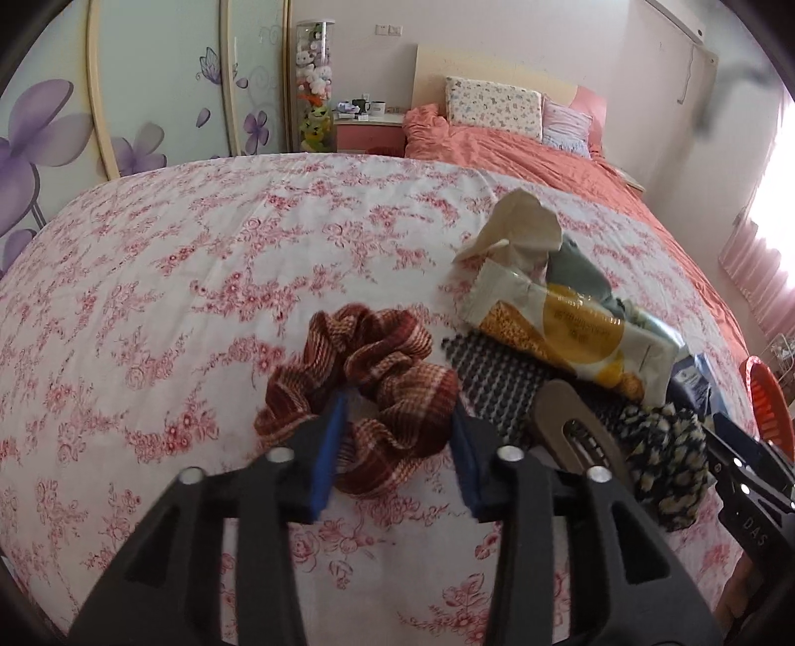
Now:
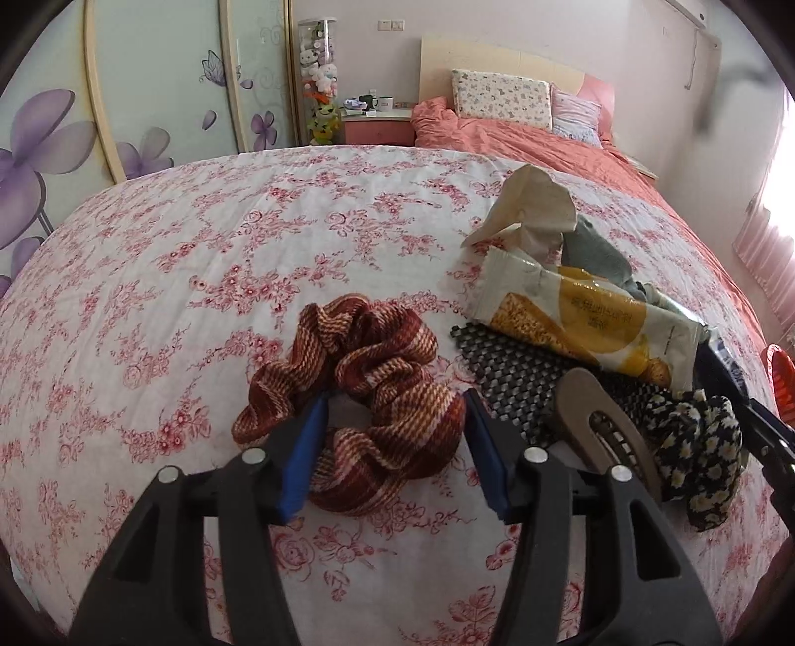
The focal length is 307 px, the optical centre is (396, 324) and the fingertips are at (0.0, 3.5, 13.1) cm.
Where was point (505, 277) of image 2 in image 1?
[496, 286]
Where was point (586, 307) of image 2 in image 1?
[567, 320]
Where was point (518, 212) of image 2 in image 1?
[507, 232]
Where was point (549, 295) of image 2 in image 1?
[534, 307]
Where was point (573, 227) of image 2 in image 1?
[558, 247]
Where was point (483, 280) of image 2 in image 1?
[476, 287]
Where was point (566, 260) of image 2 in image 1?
[550, 277]
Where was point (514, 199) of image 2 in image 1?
[503, 220]
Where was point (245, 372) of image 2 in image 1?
[250, 377]
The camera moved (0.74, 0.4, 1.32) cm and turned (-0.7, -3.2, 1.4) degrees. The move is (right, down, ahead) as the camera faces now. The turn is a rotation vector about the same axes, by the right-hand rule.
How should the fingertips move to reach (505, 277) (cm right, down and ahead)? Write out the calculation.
Same point in image 1: (496, 286)
Lens distortion: too large to triangulate
Depth ≈ 15.1 cm
Right of the camera ≈ 5.7 cm
Down from the camera ≈ -2.5 cm
From the fingertips = (right, down, depth) − fingertips = (5.7, -2.5, 15.1) − (0.0, 3.5, 13.1) = (5.7, -6.0, 2.0) cm
Between the fingers? no
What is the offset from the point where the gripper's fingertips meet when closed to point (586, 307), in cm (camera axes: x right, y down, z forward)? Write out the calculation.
Same point in image 1: (567, 320)
Lens distortion: too large to triangulate
Depth ≈ 13.7 cm
Right of the camera ≈ 9.8 cm
Down from the camera ≈ -0.9 cm
From the fingertips = (right, down, depth) − fingertips = (9.8, -0.9, 13.7) − (0.0, 3.5, 13.1) = (9.8, -4.4, 0.6) cm
Between the fingers? no
